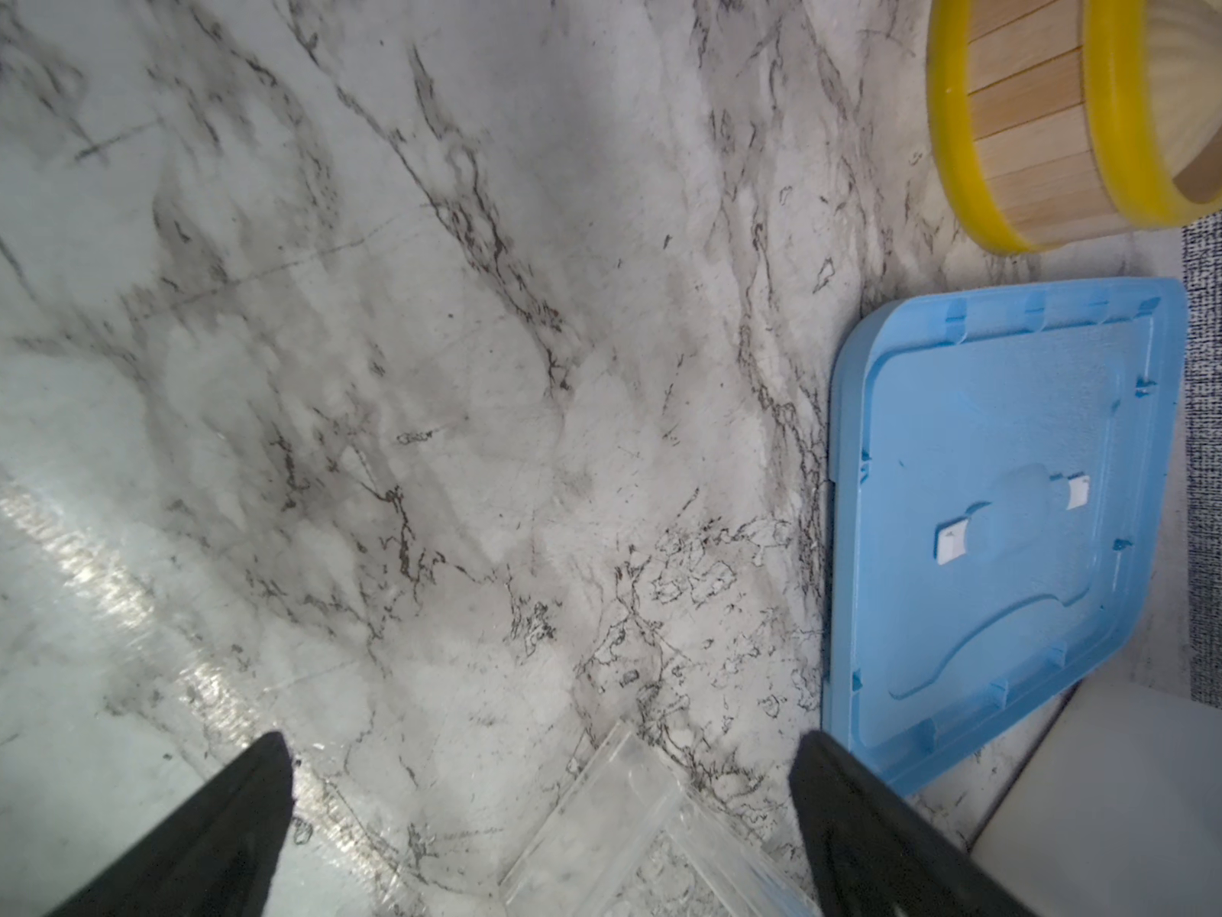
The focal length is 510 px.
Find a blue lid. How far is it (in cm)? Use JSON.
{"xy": [1009, 393], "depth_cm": 28.5}
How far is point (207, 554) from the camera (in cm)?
13.9
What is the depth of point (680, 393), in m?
0.198
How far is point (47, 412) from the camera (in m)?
0.121
